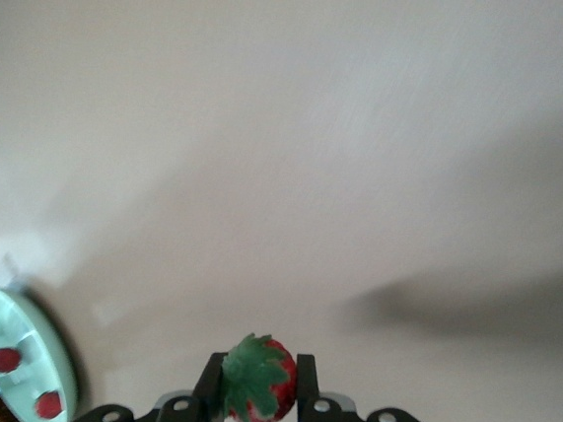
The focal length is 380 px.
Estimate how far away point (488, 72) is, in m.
0.155
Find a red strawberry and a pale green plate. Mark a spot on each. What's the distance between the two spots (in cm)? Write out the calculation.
Red strawberry: pixel (259, 369), depth: about 13.5 cm
Pale green plate: pixel (7, 320), depth: about 44.5 cm
Offset across the image: about 32.6 cm
Depth offset = 44.5 - 13.5 = 31.0 cm
Total distance = sqrt(offset across the image^2 + depth offset^2) = sqrt(32.6^2 + 31.0^2) = 45.0 cm
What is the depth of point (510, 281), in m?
0.172
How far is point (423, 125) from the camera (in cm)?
17.3
